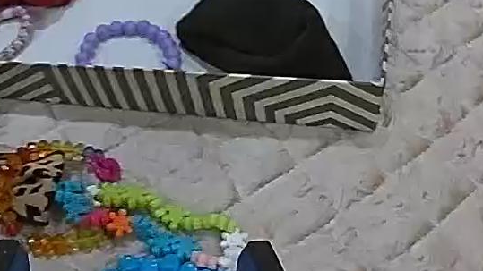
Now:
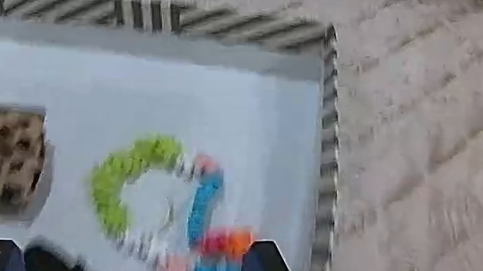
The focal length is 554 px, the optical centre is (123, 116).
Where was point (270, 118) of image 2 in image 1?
out of view
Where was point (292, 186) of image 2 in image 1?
out of view
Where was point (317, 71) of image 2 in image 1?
out of view
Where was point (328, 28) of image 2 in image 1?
out of view
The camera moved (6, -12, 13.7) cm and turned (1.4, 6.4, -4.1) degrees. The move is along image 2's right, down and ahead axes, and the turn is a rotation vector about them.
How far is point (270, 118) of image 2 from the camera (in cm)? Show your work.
In image 1: out of view, so can't triangulate
Estimated depth ≈ 25.9 cm
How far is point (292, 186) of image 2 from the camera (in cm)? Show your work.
In image 1: out of view, so can't triangulate
Estimated depth ≈ 23.2 cm
